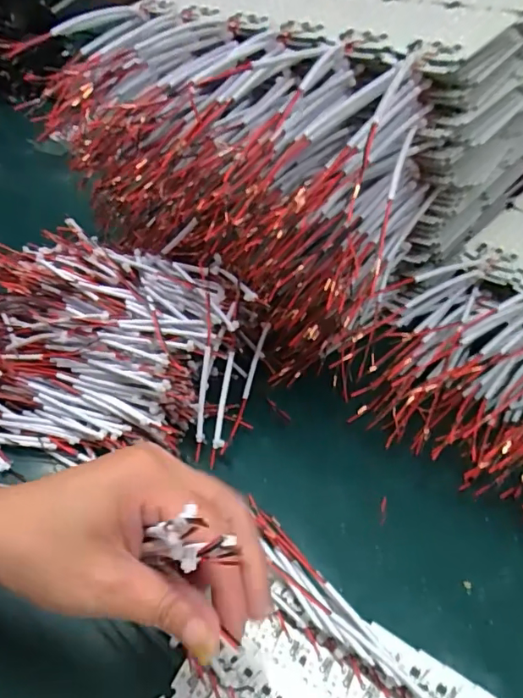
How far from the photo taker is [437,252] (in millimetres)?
462

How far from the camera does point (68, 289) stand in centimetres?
41.8

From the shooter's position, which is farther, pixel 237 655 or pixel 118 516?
pixel 237 655

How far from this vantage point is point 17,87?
2.967 feet

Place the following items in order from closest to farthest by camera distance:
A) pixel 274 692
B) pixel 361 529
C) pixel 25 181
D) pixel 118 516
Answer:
pixel 118 516 < pixel 274 692 < pixel 361 529 < pixel 25 181

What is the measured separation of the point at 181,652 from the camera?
0.955 ft

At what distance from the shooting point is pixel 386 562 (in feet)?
1.101

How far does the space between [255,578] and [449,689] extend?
0.130 metres

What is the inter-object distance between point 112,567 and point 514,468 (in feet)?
0.974

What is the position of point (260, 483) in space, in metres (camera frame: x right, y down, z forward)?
(-0.002, 0.103, 0.380)

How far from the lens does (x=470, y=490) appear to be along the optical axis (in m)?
0.369

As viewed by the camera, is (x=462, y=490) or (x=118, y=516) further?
(x=462, y=490)

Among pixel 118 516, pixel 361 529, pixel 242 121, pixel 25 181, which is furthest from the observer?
pixel 25 181

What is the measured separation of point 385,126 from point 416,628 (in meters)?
0.307

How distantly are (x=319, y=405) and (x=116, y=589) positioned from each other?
261mm

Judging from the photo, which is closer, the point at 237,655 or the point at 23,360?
the point at 237,655

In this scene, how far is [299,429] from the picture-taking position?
0.416 m

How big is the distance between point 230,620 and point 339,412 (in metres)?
0.241

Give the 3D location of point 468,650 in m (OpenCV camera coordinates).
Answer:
(0.120, 0.177, 0.294)

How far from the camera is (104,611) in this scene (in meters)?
0.192

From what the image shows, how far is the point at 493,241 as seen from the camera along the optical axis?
443mm

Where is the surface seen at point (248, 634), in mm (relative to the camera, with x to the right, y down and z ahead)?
(-8, 173, 297)

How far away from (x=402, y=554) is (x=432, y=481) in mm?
64
